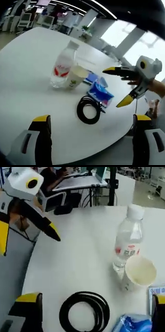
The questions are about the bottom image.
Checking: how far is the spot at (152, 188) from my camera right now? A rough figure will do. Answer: about 3.4 m
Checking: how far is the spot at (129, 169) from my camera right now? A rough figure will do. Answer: about 4.0 m
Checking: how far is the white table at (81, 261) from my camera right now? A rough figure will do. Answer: about 0.3 m
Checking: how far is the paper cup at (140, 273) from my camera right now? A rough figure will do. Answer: about 0.2 m
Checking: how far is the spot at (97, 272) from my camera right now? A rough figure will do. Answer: about 0.3 m
